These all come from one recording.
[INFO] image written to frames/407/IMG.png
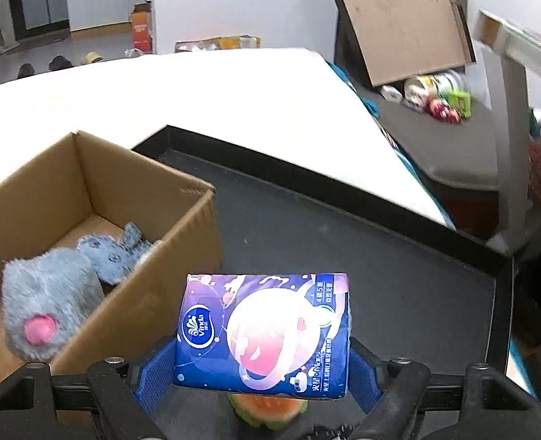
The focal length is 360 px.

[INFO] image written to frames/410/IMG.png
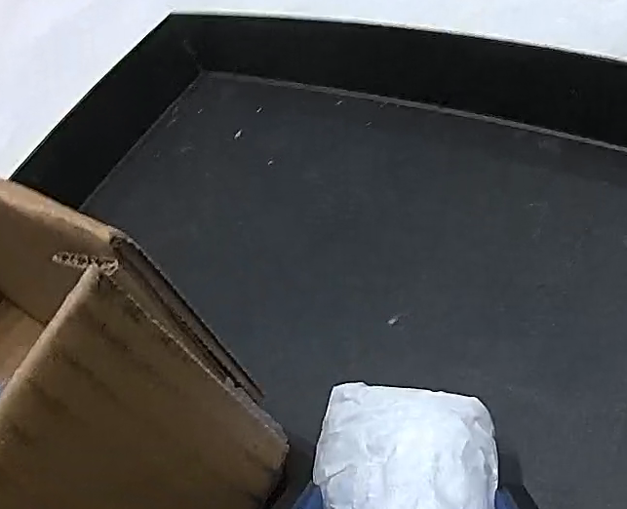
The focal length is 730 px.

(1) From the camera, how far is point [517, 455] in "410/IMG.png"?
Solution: 17.2cm
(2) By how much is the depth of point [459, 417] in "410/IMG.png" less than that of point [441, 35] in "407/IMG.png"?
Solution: 60.9cm
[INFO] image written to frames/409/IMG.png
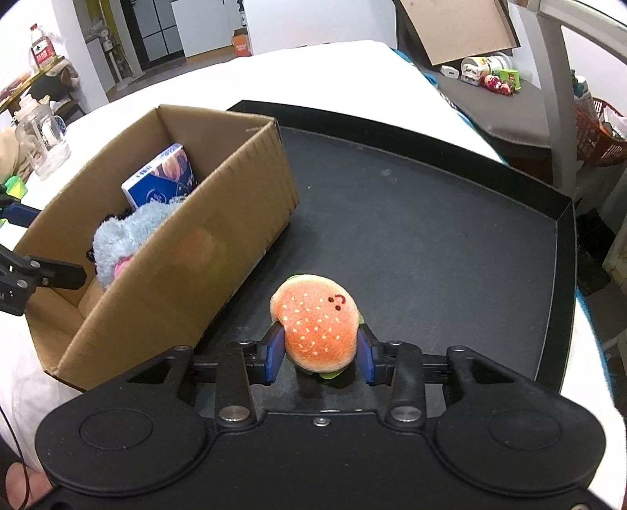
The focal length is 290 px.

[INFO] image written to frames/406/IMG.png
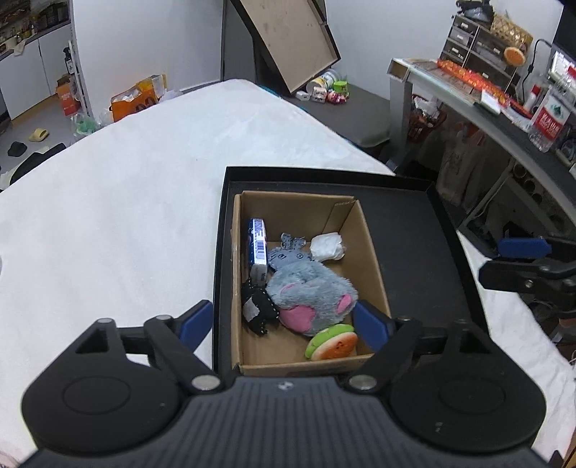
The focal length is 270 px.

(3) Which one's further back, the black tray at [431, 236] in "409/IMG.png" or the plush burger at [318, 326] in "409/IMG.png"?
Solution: The black tray
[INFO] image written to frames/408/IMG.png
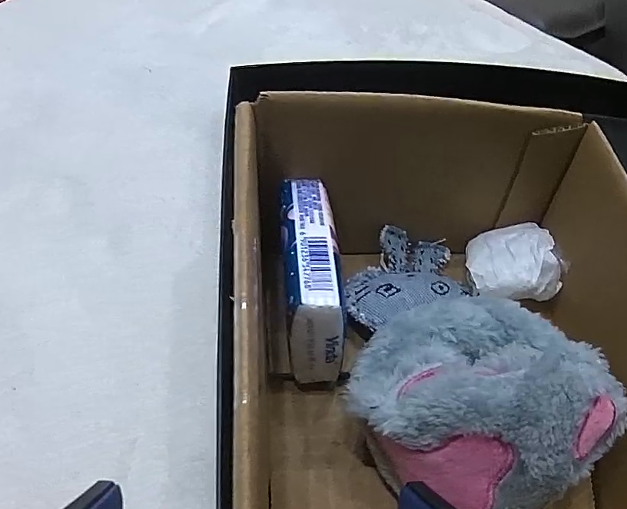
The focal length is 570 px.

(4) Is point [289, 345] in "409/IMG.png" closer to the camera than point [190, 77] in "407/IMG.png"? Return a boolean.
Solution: True
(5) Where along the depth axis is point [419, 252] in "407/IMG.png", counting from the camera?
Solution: 34.2cm
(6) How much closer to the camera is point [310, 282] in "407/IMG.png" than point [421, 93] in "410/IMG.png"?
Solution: 13.0cm
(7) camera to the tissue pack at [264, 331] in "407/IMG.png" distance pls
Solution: 12.3cm
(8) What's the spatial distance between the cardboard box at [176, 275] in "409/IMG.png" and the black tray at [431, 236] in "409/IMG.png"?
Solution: 19.4cm
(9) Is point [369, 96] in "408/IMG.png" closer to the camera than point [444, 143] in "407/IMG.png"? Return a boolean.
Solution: True
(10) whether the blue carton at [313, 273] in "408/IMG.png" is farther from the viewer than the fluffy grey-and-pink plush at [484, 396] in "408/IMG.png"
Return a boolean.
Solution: True
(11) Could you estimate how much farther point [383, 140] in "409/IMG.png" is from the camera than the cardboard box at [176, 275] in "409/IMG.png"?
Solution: 14.3cm
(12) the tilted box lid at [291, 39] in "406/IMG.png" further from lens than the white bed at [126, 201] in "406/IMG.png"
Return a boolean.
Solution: True
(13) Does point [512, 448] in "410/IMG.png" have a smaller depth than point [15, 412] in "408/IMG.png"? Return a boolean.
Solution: True
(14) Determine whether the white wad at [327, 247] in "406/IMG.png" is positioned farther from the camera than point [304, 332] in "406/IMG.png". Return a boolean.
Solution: True
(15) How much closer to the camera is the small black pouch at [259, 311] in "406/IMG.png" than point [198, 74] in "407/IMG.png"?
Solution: 33.9cm
